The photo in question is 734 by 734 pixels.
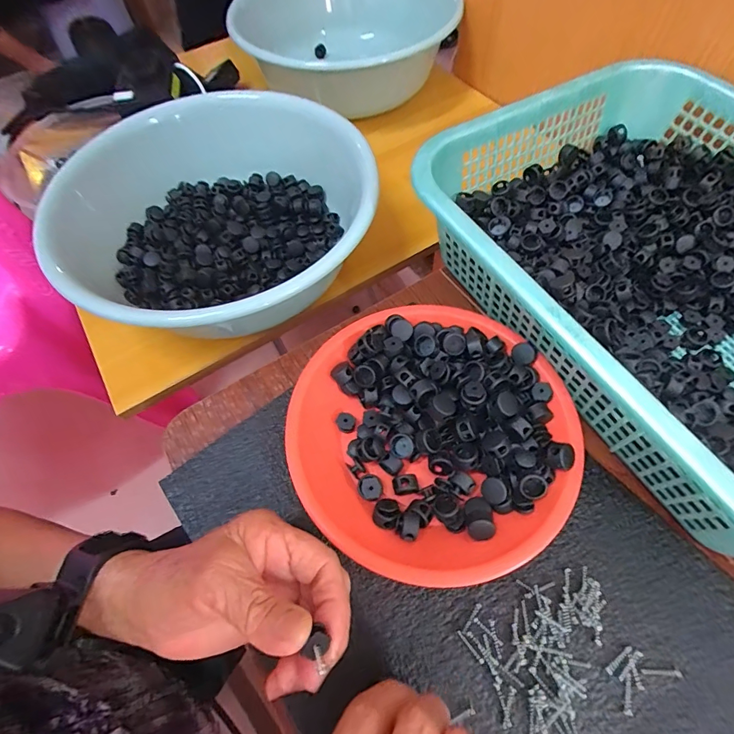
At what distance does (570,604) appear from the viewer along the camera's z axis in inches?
9.84

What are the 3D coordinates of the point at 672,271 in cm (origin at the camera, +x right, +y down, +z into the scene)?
(26.4, -8.2, 35.8)

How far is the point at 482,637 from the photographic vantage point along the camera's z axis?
0.24 m

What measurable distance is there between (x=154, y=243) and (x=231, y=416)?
0.23m

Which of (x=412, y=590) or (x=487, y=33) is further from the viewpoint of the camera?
(x=487, y=33)

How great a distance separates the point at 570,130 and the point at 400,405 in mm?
319

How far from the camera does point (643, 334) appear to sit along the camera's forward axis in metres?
0.33

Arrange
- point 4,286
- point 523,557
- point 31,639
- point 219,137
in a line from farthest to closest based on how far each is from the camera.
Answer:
1. point 4,286
2. point 219,137
3. point 523,557
4. point 31,639

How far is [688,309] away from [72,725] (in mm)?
540

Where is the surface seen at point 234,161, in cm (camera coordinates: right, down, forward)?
(-15.9, -24.8, 49.8)

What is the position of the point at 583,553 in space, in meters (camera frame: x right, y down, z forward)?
(0.139, 0.120, 0.267)

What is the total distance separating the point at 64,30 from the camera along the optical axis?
125.7 centimetres

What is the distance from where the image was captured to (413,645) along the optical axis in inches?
9.73

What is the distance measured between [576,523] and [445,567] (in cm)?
9.9

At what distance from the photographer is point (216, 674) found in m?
0.39

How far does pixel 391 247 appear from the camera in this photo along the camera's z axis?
0.47 meters

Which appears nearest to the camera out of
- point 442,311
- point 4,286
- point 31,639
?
point 31,639

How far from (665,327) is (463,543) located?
0.814 ft

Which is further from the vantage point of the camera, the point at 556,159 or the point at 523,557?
the point at 556,159

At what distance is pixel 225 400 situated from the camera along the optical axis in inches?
13.28

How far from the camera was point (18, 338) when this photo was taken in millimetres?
572

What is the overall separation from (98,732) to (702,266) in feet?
1.85

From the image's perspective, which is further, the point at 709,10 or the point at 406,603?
the point at 709,10
